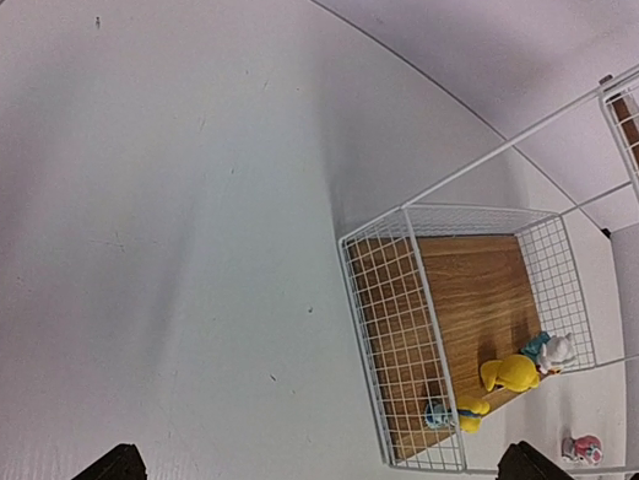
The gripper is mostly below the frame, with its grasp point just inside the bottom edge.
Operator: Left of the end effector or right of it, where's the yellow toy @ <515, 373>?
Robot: Right
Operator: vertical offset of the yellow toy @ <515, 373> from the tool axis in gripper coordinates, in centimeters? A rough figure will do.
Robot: 17 cm down
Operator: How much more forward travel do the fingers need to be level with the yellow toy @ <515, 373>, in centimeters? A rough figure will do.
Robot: 22 cm
